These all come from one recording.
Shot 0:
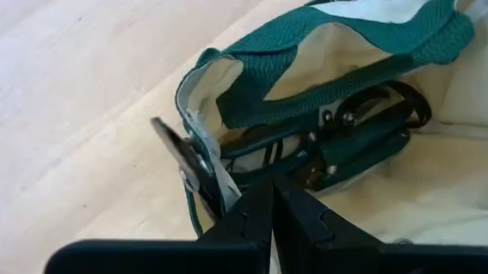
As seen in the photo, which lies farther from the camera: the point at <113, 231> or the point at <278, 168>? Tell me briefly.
The farther one is the point at <113, 231>.
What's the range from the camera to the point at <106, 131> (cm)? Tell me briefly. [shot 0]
It's 21.2 cm away.
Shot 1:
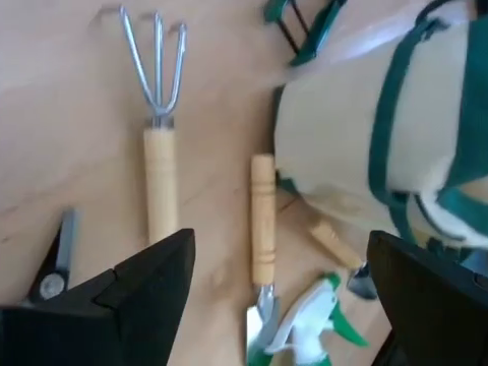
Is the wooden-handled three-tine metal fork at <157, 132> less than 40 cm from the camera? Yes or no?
Yes.
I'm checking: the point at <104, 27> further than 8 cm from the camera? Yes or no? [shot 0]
Yes.
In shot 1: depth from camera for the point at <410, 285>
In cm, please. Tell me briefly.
Close to 8.1 cm.
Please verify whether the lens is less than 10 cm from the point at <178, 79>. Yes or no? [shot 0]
No.
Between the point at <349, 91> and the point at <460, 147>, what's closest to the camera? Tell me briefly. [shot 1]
The point at <460, 147> is nearer the lens.
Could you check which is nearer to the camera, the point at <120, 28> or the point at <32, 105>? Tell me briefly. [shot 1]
Closer: the point at <32, 105>
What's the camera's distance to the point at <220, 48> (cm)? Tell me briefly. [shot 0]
The camera is 22.5 cm from the point at <220, 48>.
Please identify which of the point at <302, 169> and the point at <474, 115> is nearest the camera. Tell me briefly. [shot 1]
The point at <474, 115>, by the look of it.
